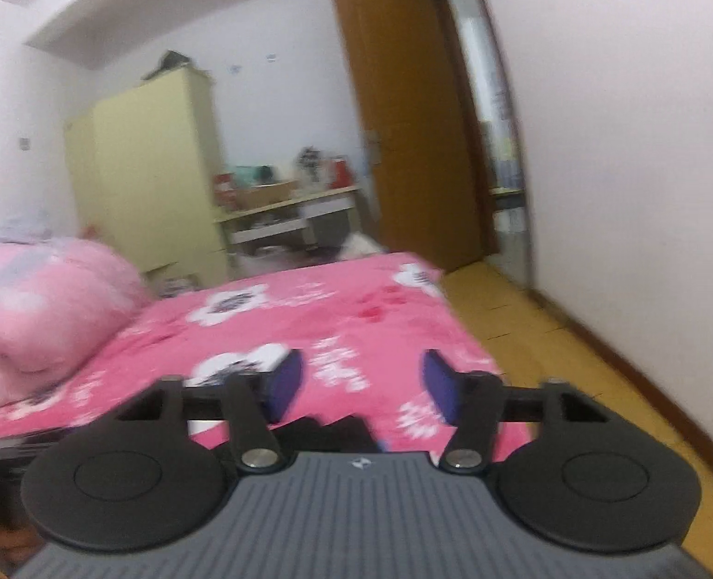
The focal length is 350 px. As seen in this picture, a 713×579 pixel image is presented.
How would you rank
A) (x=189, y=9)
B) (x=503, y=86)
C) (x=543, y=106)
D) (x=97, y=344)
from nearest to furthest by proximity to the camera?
(x=97, y=344) < (x=543, y=106) < (x=503, y=86) < (x=189, y=9)

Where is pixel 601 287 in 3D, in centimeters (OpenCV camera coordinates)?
(85.8, -0.3, 99.7)

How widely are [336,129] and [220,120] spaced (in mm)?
823

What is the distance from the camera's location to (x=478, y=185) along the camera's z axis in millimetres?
2213

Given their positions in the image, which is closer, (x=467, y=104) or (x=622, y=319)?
(x=622, y=319)

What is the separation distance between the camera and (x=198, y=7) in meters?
1.728

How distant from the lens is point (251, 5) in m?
1.762

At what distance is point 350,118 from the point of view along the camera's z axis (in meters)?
2.016

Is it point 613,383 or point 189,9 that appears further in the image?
point 189,9

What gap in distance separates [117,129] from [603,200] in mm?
2578

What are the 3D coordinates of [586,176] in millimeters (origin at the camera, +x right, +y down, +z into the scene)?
(780, -379, 945)

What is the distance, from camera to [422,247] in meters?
2.097

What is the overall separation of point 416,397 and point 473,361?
0.112 metres

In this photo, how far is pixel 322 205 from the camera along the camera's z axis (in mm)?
1936

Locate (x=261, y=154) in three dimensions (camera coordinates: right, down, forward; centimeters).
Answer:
(-63.3, -89.6, 212.3)

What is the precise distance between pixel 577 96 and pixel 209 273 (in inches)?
81.60

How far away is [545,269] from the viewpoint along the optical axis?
1410 millimetres

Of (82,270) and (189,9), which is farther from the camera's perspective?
(189,9)

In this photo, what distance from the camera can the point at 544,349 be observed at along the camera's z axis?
4.056ft

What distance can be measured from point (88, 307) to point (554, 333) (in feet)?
5.569

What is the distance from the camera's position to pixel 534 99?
1099mm

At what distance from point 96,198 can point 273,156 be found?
1277 millimetres

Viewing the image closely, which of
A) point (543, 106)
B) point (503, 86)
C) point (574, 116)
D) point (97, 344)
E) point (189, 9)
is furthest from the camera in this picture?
point (189, 9)
